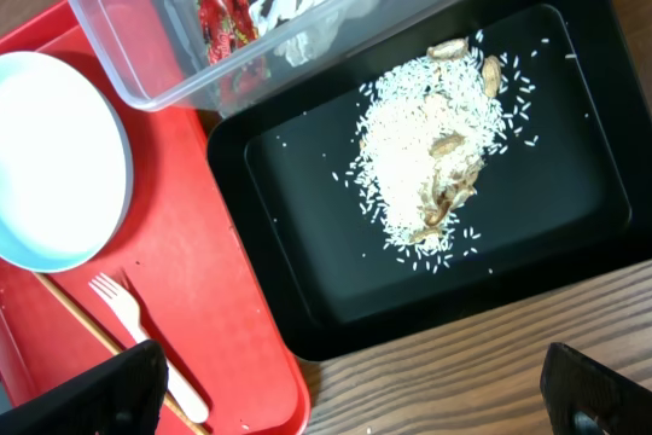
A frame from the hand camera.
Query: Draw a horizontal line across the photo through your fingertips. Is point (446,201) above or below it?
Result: above
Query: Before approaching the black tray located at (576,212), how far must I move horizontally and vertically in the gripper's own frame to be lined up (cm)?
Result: right 15.4 and down 3.9
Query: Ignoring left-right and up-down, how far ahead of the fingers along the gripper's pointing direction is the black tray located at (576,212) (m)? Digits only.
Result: 0.178
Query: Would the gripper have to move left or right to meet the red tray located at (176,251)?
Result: left
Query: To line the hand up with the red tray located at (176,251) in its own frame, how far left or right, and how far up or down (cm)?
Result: left 15.3 and down 9.6
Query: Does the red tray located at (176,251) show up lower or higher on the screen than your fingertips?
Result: higher
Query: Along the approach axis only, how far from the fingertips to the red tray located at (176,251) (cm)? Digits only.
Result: 21.9
